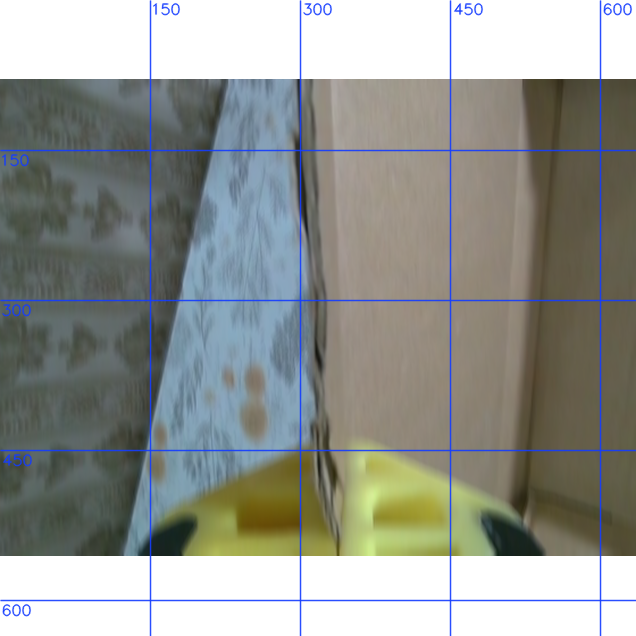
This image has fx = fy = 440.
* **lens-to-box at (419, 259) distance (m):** 0.163
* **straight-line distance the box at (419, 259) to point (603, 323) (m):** 0.150
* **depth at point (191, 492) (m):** 0.515
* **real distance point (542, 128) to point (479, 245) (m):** 0.089
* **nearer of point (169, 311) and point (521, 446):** point (521, 446)
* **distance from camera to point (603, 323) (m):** 0.244
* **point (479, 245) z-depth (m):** 0.196
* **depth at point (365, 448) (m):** 0.087
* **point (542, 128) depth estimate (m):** 0.228
